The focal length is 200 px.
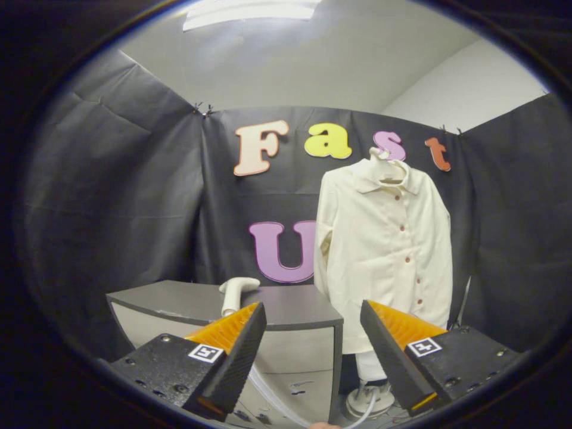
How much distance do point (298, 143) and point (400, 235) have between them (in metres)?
0.682

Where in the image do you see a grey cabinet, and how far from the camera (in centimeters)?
(298, 309), 35.5 centimeters

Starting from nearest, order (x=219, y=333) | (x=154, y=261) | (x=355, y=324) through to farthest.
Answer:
(x=219, y=333) → (x=355, y=324) → (x=154, y=261)

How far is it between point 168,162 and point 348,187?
75.4cm

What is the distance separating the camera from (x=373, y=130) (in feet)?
3.119

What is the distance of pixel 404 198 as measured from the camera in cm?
47.7

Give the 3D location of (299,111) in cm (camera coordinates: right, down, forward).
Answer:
(5.1, -65.2, 93.3)

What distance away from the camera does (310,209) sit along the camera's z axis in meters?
0.834

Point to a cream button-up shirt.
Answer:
[384, 250]

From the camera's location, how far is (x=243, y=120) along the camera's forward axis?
3.005ft

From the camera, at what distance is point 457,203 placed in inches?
34.13

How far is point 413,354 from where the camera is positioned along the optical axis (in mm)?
51

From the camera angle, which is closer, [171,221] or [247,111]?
[171,221]

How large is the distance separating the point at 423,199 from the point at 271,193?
599 mm

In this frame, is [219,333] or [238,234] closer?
[219,333]

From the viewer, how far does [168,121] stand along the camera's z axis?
71.0 centimetres

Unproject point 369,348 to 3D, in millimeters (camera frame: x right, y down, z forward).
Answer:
(204, 408, 363)

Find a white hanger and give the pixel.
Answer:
(384,167)

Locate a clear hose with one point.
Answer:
(270,397)

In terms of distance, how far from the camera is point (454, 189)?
897 millimetres

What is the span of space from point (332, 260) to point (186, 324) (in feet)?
1.214
